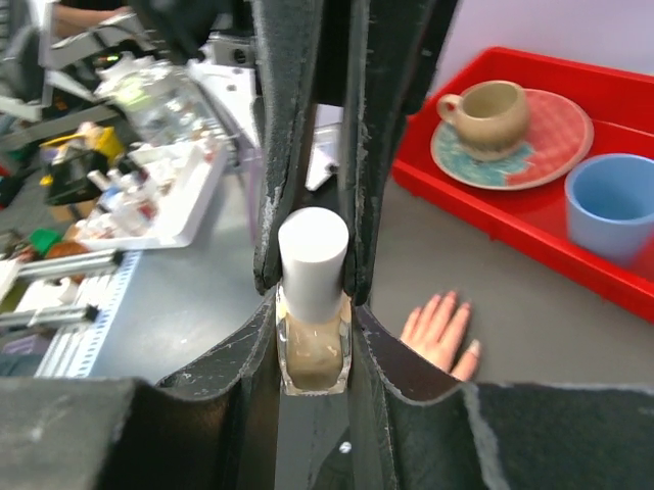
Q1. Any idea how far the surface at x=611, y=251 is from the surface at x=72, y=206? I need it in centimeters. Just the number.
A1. 254.9

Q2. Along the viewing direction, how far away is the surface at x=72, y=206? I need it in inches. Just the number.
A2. 88.7

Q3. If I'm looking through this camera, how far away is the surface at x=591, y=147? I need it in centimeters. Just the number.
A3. 57.4

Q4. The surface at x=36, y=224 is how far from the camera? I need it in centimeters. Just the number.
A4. 267.8

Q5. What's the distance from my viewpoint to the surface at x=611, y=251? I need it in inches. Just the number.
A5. 15.9

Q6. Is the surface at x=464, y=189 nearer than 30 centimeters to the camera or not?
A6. No.

